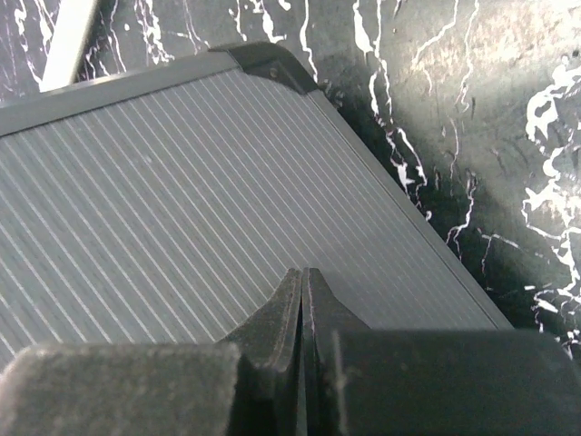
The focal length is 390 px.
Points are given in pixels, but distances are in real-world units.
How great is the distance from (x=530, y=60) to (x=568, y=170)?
0.228 ft

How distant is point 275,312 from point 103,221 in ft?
0.279

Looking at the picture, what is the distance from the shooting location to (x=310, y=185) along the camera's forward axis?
0.190 meters

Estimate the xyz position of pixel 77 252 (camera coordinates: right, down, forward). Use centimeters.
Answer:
(-7.4, 1.2, 13.9)

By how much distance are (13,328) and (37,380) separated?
112 millimetres

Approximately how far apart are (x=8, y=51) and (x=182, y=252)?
46.5 centimetres

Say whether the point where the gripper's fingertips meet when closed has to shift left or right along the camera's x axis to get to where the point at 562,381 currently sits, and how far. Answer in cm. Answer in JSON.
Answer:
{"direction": "right", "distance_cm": 1.7}

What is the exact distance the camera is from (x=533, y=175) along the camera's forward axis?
0.240 metres

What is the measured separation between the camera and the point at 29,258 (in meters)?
0.133

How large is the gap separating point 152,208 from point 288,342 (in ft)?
0.325

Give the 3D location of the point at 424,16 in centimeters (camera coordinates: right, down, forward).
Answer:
(8.5, -12.7, 24.5)

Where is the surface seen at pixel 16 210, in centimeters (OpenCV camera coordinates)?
(-9.4, -0.3, 13.8)

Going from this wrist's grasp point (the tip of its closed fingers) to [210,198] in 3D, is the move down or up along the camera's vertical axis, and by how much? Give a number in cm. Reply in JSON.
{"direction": "up", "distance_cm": 2.9}

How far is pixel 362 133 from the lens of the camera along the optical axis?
0.287 metres

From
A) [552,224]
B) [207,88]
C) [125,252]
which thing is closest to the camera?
[125,252]

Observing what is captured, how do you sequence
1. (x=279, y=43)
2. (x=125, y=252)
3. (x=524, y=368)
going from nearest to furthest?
(x=524, y=368), (x=125, y=252), (x=279, y=43)

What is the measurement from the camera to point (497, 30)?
8.94 inches

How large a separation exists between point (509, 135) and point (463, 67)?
52 millimetres

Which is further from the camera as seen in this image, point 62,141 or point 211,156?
point 211,156

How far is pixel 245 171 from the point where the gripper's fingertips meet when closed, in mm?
57

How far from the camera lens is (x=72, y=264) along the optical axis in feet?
0.448

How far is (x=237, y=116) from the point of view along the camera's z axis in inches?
7.55

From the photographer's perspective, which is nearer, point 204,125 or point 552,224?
point 204,125

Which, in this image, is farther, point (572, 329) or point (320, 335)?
point (572, 329)

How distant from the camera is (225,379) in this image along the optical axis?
3.3 cm

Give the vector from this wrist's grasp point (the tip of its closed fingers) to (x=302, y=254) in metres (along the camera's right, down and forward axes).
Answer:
(0.001, -0.005, 0.022)

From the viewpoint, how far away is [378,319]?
17.2cm
